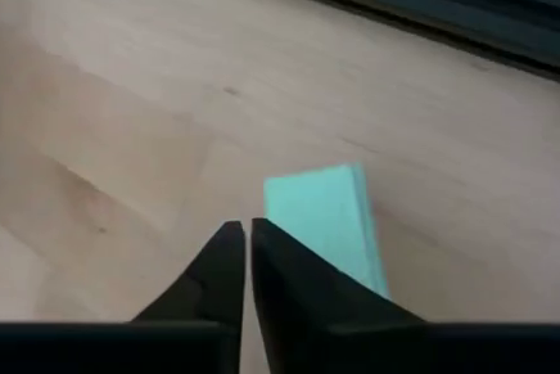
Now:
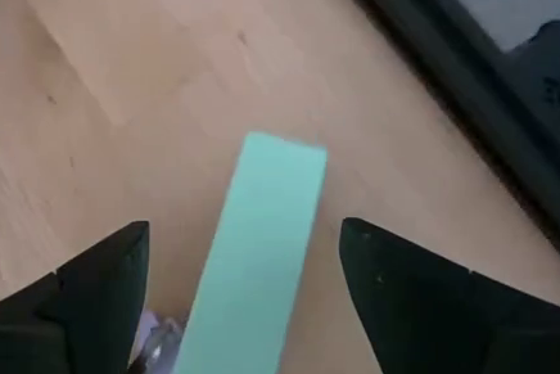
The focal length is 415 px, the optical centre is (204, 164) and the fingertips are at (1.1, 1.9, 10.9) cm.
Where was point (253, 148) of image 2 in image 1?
[275, 194]
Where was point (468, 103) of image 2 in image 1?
[475, 34]
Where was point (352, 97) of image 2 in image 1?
[362, 90]
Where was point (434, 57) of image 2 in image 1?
[412, 8]
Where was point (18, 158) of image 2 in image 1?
[99, 294]
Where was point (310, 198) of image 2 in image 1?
[351, 214]
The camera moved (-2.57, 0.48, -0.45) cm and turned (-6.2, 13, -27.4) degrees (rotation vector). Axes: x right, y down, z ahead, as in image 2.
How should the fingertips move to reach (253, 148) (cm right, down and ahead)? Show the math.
In image 1: (275, 194)
Lens distortion: small
Corrected for the turn = (275, 194) rotated by (6.2, -13, 27.4) degrees = (173, 157)
Parallax in x = 173 − 253 = -80 px
Pixels from centre = 173 − 204 = -31 px
Depth = (focal length × move right − pixels from centre × move ahead) ÷ parallax = (415 × (-2.57) − (-31) × (-0.45)) ÷ (-80) = (-1066.55 − 13.95) ÷ (-80) = -1080.5 ÷ (-80) = 13.5 cm
Right of the camera = (x − centre x) × depth ÷ focal length = (253 − 204) × 13.5 ÷ 415 = 1.6 cm
Down from the camera = (y − centre y) × depth ÷ focal length = (148 − 164) × 13.5 ÷ 415 = -0.5 cm
Offset = (right, down, depth) − fingertips = (1.6, -0.5, 13.5) − (1.1, 1.9, 10.9) = (0.5, -2.4, 2.6) cm
Would closing now pinch that exact spot? no
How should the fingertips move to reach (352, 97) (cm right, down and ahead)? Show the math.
In image 1: (362, 90)
Lens distortion: small
Corrected for the turn = (362, 90) rotated by (6.2, -13, 27.4) degrees = (291, 107)
Parallax in x = 291 − 352 = -61 px
Pixels from centre = 291 − 204 = 87 px
Depth = (focal length × move right − pixels from centre × move ahead) ÷ parallax = (415 × (-2.57) − 87 × (-0.45)) ÷ (-61) = (-1066.55 − (-39.15)) ÷ (-61) = -1027.4 ÷ (-61) = 16.8 cm
Right of the camera = (x − centre x) × depth ÷ focal length = (352 − 204) × 16.8 ÷ 415 = 6.0 cm
Down from the camera = (y − centre y) × depth ÷ focal length = (97 − 164) × 16.8 ÷ 415 = -2.7 cm
Offset = (right, down, depth) − fingertips = (6.0, -2.7, 16.8) − (1.1, 1.9, 10.9) = (4.9, -4.6, 5.9) cm
Would closing now pinch that exact spot? no
